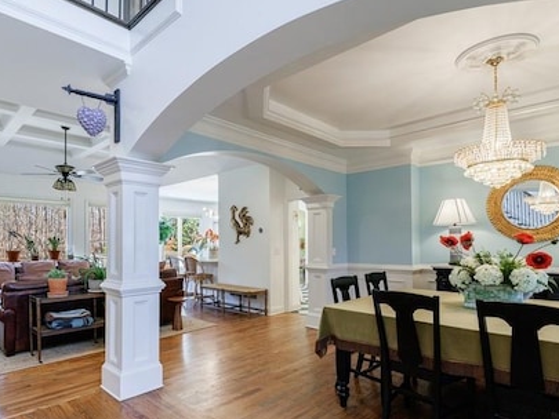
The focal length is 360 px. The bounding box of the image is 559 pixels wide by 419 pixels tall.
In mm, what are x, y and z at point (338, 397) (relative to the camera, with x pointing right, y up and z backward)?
(466, -1530, -2788)

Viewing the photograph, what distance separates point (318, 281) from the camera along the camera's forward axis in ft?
18.1

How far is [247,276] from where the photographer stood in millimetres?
6659

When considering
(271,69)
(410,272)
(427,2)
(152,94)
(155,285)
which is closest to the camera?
(427,2)

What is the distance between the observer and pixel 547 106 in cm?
388

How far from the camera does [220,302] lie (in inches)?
274

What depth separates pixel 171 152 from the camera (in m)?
3.33

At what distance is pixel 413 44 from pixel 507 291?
1907mm

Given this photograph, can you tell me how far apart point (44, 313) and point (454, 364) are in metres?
4.26

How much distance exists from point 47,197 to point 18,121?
3.00 m

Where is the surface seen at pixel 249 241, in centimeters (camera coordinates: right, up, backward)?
(-61, -65, -672)

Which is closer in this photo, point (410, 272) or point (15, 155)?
point (410, 272)

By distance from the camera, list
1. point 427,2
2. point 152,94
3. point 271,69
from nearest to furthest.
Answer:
point 427,2 → point 271,69 → point 152,94

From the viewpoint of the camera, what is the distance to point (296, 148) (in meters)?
4.80

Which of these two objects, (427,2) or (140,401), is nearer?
(427,2)

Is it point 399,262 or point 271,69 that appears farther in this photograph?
point 399,262

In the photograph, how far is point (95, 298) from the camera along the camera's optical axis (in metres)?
4.09

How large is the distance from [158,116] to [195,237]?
8.32 meters

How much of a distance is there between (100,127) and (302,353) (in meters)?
3.10

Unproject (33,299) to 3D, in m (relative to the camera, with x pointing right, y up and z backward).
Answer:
(-2.77, -1.02, -3.74)

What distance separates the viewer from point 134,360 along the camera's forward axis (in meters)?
2.84

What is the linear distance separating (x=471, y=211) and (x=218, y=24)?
4.10 m

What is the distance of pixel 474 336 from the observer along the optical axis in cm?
210
